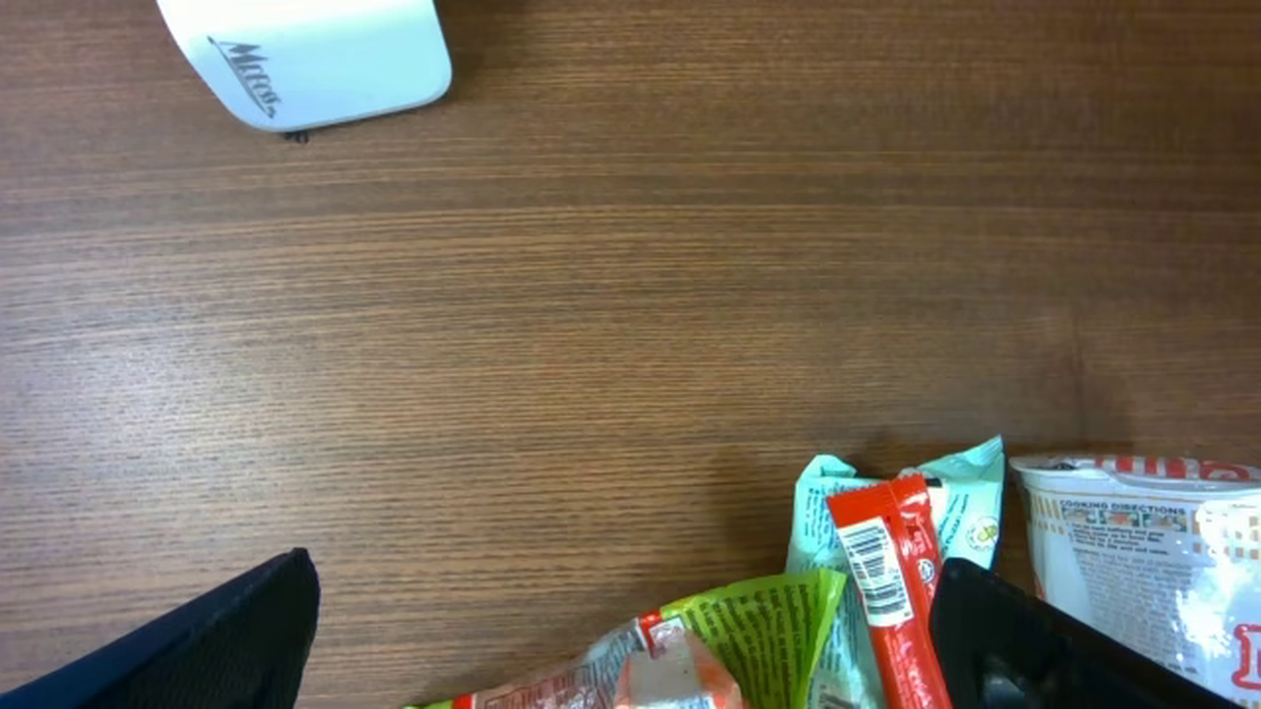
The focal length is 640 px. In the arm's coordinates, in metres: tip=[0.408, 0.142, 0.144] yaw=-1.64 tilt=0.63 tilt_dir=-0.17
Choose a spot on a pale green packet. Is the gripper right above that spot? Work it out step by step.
Pale green packet: at (970, 471)
Going straight down, the gripper lands at: (596, 521)
Gap right in the image ≈ 0.129 m
Gap up in the image ≈ 0.019 m
Image right, in the arm's axes = (cos(yaw), sin(yaw)) = (cos(-1.64), sin(-1.64)) = (-0.069, -0.998)
Image up, in the arm's axes = (-sin(yaw), cos(yaw)) = (0.998, -0.069)
Move = gap right × image right + gap up × image up = 0.129 × (-0.069, -0.998) + 0.019 × (0.998, -0.069) = (0.010, -0.130) m
Goal = tip + move = (0.408, 0.142) + (0.010, -0.130) = (0.418, 0.012) m
Distance to move = √(0.010² + (-0.130)²) = 0.130 m
Lined up (within 0.02 m)? 0.130 ≥ 0.02, so no
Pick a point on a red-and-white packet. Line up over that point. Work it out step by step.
Red-and-white packet: at (881, 513)
Going straight down, the gripper lands at: (596, 521)
Gap right in the image ≈ 0.091 m
Gap up in the image ≈ 0.005 m
Image right, in the arm's axes = (cos(yaw), sin(yaw)) = (cos(-1.64), sin(-1.64)) = (-0.069, -0.998)
Image up, in the arm's axes = (-sin(yaw), cos(yaw)) = (0.998, -0.069)
Move = gap right × image right + gap up × image up = 0.091 × (-0.069, -0.998) + 0.005 × (0.998, -0.069) = (-0.001, -0.091) m
Goal = tip + move = (0.408, 0.142) + (-0.001, -0.091) = (0.407, 0.051) m
Distance to move = √((-0.001)² + (-0.091)²) = 0.091 m
Lined up before moving (within 0.02 m)? 0.091 ≥ 0.02, so no
